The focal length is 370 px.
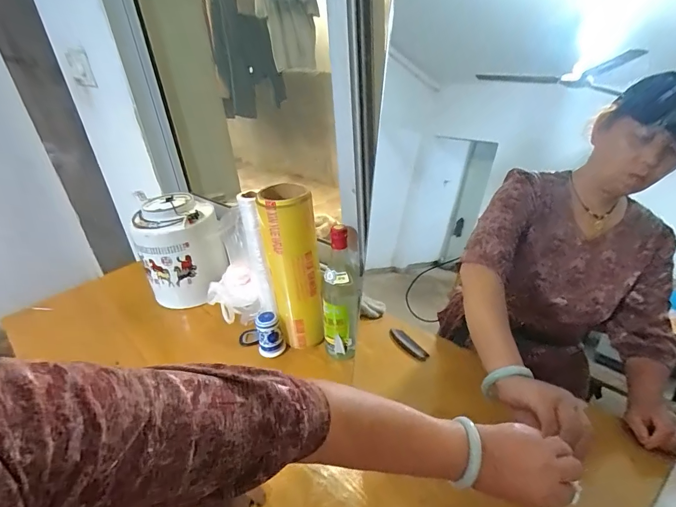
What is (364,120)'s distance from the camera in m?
0.535

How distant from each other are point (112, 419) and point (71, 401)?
0.026m

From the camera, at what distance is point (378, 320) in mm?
1035

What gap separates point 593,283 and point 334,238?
580 millimetres

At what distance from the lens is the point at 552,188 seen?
2.555 ft

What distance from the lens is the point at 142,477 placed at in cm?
23.3

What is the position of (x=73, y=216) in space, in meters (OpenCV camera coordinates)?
(-1.608, -0.226, 2.257)

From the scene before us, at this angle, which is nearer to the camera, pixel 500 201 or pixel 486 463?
pixel 486 463

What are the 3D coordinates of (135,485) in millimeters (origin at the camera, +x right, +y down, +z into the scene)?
(-127, 145, 232)

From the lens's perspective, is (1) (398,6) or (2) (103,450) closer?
(2) (103,450)

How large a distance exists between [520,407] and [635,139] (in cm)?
57.3

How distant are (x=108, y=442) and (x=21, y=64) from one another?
2.186 metres

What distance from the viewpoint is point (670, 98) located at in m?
0.648

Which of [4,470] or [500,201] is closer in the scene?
[4,470]

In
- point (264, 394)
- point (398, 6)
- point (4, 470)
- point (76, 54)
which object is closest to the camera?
point (4, 470)

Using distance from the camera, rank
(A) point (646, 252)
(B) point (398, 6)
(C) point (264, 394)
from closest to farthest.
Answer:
(C) point (264, 394) → (A) point (646, 252) → (B) point (398, 6)

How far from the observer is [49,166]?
2067 mm

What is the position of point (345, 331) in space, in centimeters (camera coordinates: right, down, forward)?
(1.2, 13.8, 65.2)

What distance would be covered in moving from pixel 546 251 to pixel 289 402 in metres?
0.695

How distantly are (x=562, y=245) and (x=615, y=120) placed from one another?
254 mm

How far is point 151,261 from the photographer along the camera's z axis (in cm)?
81.6

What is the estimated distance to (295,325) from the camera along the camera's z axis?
2.313ft

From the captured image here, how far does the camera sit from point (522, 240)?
789 millimetres
